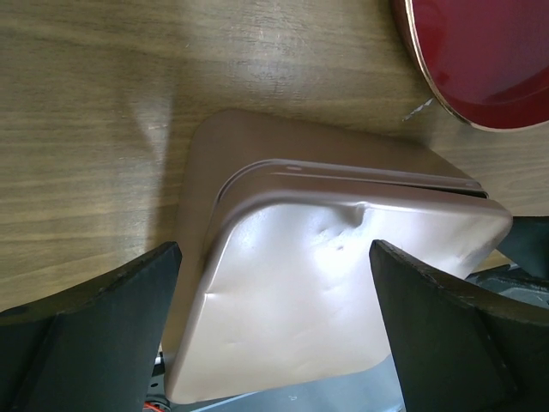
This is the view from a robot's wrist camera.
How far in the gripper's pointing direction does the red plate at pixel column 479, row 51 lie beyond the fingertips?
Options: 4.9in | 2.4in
4.9in
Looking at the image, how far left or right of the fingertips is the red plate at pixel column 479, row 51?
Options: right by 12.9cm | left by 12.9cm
right by 12.9cm
